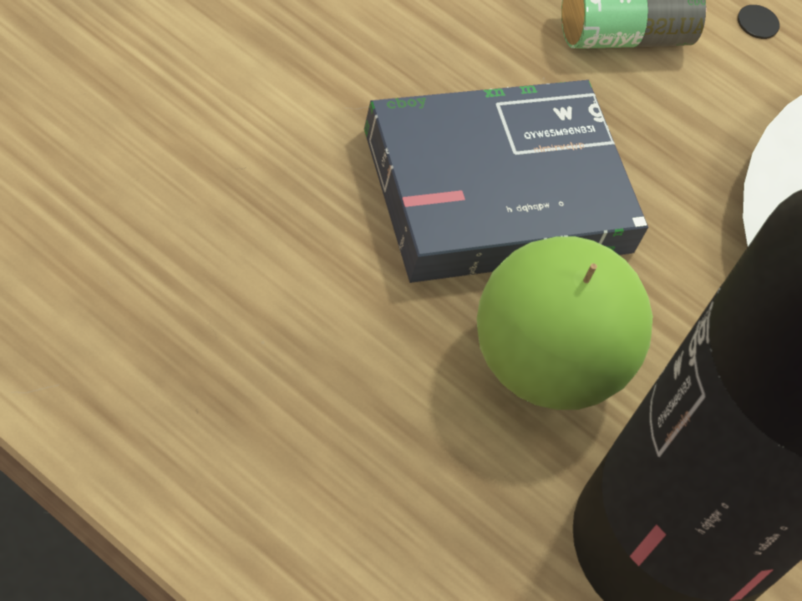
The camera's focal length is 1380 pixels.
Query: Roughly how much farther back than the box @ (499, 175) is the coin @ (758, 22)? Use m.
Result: 0.104 m
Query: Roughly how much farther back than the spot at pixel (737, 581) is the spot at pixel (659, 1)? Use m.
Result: 0.180 m
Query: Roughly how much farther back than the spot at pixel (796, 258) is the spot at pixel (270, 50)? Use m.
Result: 0.269 m
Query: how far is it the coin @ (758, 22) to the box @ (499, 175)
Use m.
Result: 0.193 m
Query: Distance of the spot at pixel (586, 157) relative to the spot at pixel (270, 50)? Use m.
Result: 0.153 m
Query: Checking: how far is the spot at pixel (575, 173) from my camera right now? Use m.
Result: 0.596 m
